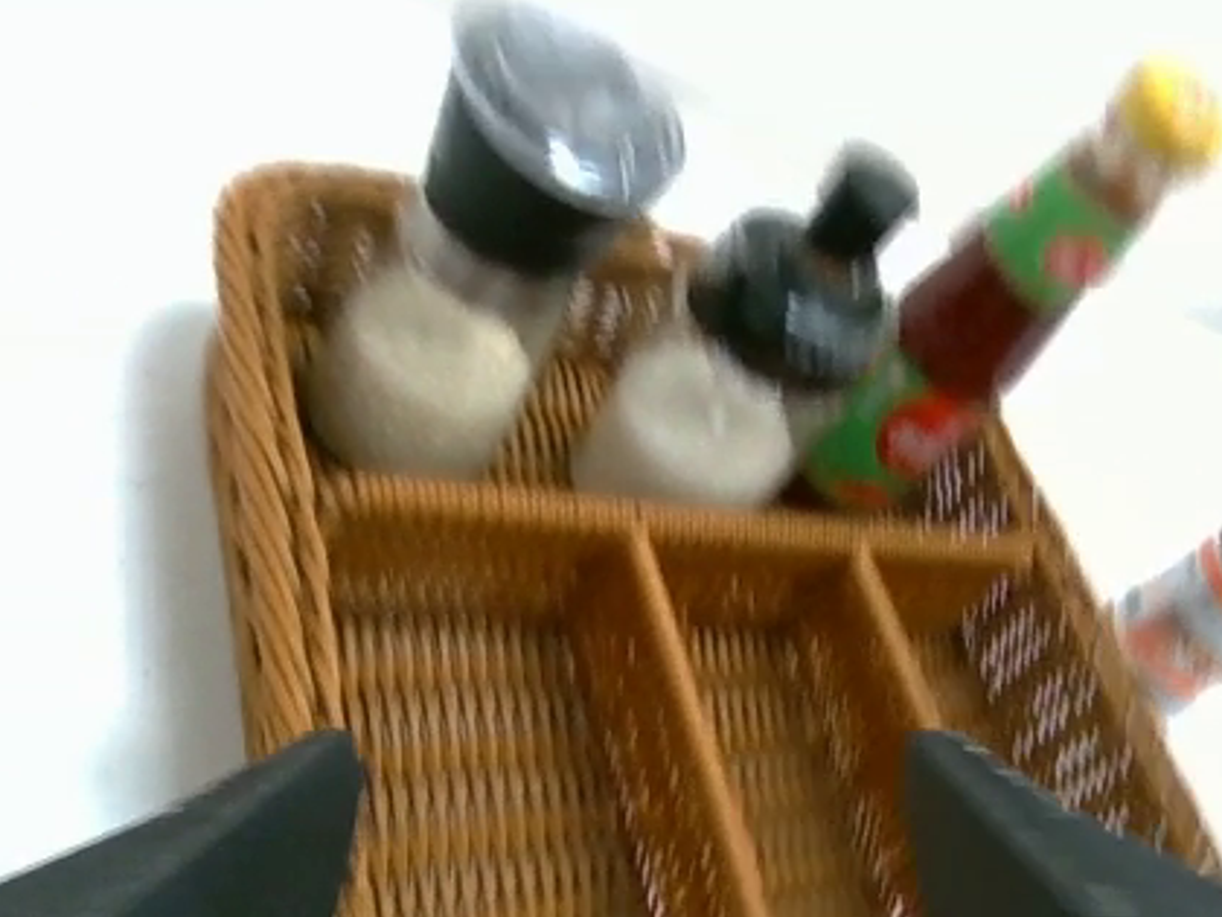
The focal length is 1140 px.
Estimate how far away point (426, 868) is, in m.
0.292
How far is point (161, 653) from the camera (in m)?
0.297
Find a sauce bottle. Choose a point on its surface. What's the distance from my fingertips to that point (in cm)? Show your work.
Where the fingertips would meet: pixel (626, 757), depth ≈ 14.9 cm
Sauce bottle: pixel (990, 301), depth ≈ 35.4 cm
Ahead = object depth − fingertip depth = 35.4 − 14.9 = 20.5 cm
Right of the fingertips ≈ 10.7 cm
Down from the fingertips ≈ -11.9 cm
Total distance = √(ahead² + right² + down²) = √(20.5² + 10.7² + (-11.9)²) = 26.0 cm
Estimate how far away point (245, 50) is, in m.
0.444
